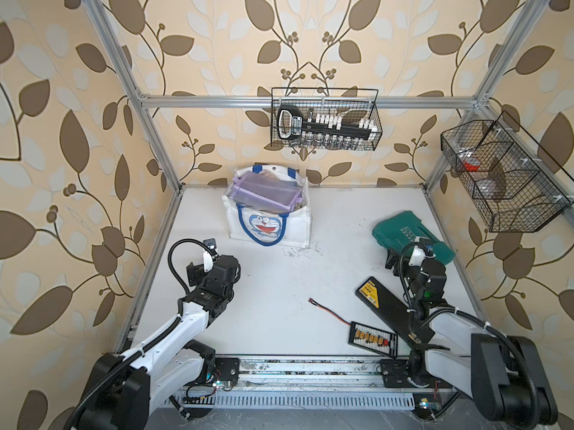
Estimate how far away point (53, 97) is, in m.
0.621
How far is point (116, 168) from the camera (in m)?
0.851
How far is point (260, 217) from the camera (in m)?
0.898
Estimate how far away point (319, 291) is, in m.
0.923
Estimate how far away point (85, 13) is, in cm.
72.8
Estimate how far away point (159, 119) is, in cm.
101.0
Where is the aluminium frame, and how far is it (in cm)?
(245, 372), 76.4 cm
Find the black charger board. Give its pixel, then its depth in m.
(367, 338), 0.798 m
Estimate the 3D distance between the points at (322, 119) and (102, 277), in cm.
82.7
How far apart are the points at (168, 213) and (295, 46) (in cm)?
85.9
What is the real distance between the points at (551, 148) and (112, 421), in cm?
110.4
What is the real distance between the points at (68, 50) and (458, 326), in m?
1.130
